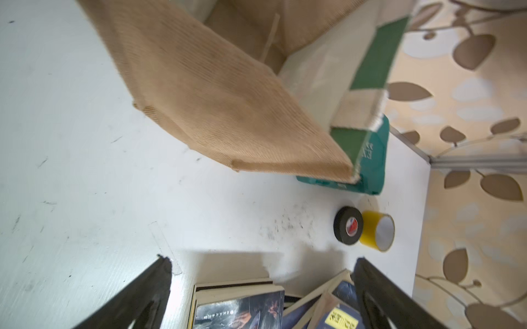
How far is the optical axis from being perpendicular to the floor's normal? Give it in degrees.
63°
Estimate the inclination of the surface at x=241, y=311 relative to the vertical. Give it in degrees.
88°
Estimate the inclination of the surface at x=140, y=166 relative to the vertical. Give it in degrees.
90°
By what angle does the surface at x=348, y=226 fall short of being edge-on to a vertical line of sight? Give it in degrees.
89°
